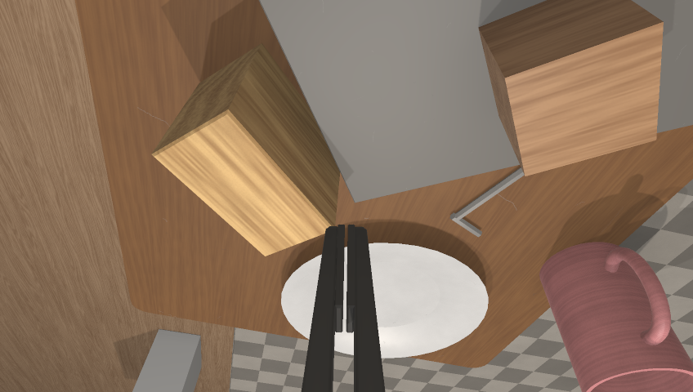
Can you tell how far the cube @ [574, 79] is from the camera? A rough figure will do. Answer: 6in, roughly.
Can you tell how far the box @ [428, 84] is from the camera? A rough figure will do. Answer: 8in, roughly.
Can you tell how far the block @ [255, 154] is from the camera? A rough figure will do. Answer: 8in, roughly.
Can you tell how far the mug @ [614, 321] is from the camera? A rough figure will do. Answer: 12in, roughly.
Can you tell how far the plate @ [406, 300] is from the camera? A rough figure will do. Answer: 16in, roughly.
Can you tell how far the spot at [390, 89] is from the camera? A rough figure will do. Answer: 8in, roughly.
